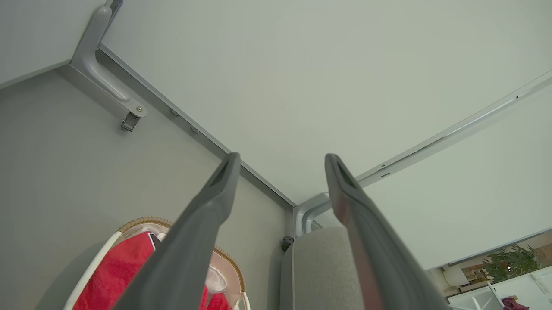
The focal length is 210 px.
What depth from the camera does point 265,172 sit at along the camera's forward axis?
0.920 meters

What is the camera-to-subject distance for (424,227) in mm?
1085

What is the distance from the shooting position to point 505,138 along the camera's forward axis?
0.743 meters

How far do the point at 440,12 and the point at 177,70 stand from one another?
78.3 centimetres

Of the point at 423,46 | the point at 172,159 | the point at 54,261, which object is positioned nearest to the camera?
the point at 54,261

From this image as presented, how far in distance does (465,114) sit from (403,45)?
362 mm

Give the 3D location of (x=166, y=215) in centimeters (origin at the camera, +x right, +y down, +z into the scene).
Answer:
(-32.1, 15.3, 60.4)

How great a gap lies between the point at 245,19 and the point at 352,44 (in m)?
0.316

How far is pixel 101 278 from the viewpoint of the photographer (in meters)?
0.317

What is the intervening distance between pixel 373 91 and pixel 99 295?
83.9 cm

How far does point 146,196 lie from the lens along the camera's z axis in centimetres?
59.0

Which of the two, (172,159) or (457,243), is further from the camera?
(457,243)

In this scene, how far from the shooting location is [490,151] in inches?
30.92

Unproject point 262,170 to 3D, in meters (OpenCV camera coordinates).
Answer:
(-0.060, 0.029, 0.914)

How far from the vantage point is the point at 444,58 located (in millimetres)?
599

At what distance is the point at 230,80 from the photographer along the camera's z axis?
2.263ft

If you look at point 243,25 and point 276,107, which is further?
point 276,107
